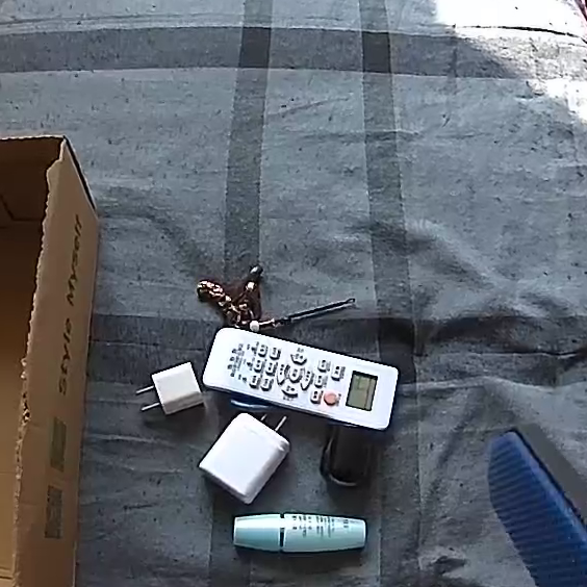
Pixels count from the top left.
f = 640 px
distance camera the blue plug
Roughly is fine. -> I can't spot any blue plug.
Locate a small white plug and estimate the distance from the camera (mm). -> (176, 390), 434 millimeters
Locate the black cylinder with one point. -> (345, 455)
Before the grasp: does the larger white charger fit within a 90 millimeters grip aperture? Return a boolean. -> true
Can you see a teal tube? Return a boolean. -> true
